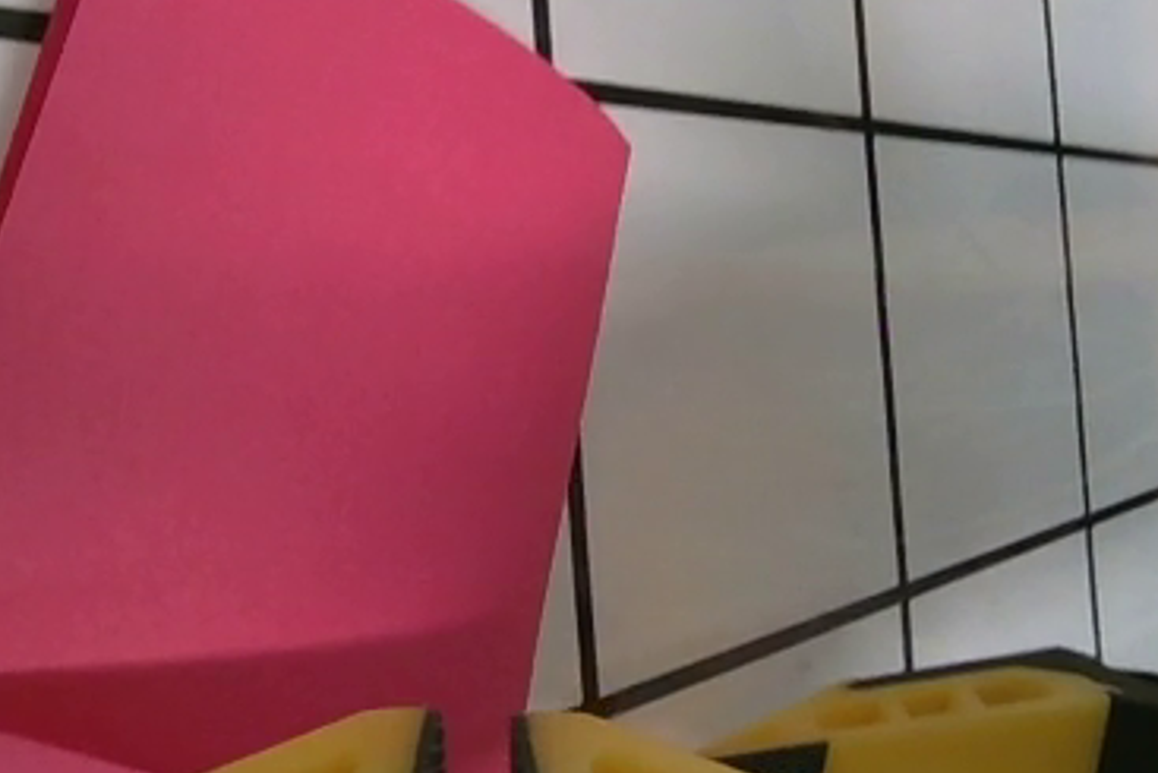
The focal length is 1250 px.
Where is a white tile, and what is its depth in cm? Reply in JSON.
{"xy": [736, 440], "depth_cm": 22.9}
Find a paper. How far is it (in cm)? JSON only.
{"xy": [231, 496], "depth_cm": 15.6}
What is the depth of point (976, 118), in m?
0.303
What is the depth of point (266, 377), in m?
0.161
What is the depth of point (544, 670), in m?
0.192
